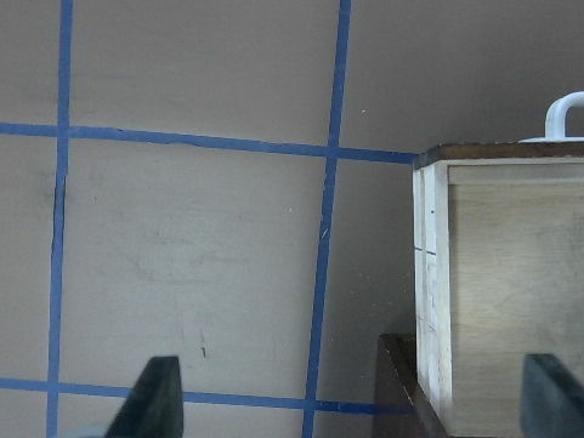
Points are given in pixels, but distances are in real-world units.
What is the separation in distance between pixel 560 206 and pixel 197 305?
315 millimetres

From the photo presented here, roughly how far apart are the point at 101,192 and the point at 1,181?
88 millimetres

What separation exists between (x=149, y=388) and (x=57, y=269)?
1.417 ft

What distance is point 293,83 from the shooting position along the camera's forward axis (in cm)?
50.0

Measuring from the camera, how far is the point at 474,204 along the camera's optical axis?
0.39 meters

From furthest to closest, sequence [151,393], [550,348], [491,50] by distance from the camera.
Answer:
[491,50], [550,348], [151,393]

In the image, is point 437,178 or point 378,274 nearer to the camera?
point 437,178

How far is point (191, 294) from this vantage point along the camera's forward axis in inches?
20.43

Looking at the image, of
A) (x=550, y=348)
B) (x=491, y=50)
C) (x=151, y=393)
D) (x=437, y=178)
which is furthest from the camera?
(x=491, y=50)

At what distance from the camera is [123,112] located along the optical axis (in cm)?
50.4

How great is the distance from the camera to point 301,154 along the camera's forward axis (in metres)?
0.51

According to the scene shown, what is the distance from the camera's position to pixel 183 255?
51.5 cm

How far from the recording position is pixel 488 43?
0.49 m

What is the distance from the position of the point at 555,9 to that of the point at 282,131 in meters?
0.26

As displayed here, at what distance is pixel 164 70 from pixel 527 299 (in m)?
0.35

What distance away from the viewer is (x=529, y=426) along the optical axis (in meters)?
0.14

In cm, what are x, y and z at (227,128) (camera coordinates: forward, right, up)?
(50.4, -5.7, 8.0)

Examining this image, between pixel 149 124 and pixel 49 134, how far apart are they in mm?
89

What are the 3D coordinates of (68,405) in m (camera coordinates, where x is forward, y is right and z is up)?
(0.530, -0.207, -0.173)

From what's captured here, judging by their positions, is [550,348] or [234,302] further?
[234,302]

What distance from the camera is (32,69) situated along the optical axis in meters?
0.50

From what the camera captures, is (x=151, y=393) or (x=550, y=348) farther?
(x=550, y=348)

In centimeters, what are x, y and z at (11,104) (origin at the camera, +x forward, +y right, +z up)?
(50.5, -24.5, 10.0)
